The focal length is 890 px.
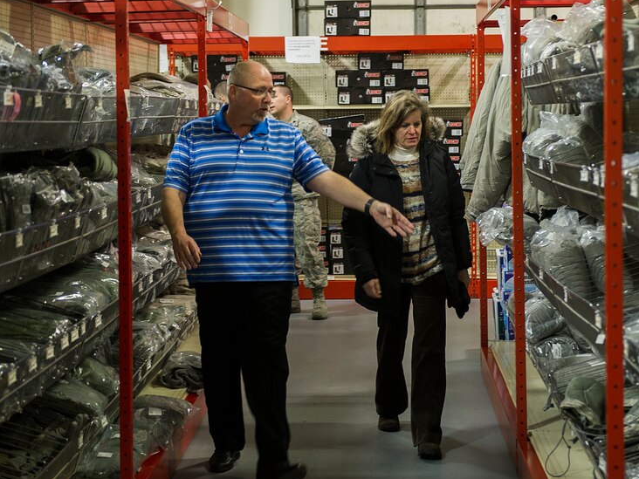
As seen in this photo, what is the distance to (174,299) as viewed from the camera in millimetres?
5319

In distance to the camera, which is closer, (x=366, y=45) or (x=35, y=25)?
(x=35, y=25)

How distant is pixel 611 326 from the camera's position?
2.21 metres

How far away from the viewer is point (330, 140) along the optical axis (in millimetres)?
7409

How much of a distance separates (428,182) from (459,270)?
0.43 m

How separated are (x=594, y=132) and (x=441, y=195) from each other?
869mm

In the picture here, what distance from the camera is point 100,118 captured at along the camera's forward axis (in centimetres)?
322

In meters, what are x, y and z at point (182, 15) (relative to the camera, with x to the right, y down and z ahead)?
(-0.76, -1.23, 4.89)

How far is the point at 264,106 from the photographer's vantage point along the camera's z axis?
3.55 m

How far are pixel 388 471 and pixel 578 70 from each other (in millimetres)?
2102

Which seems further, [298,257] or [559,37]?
[298,257]

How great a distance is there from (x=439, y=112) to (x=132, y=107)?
16.8 ft

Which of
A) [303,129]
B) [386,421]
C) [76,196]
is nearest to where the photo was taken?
[76,196]

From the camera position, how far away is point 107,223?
3338 mm

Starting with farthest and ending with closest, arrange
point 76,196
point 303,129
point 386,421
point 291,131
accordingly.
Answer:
point 303,129, point 386,421, point 291,131, point 76,196

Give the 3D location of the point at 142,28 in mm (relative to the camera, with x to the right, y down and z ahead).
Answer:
(-1139, -1361, 5736)

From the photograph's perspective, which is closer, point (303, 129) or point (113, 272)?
point (113, 272)

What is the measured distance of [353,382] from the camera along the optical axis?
5.36 metres

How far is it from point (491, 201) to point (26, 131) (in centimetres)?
302

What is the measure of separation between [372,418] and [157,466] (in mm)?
1396

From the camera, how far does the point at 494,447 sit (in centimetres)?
420

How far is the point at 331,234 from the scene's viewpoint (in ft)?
26.7

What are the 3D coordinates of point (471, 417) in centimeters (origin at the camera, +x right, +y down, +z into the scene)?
(80, 93, 464)
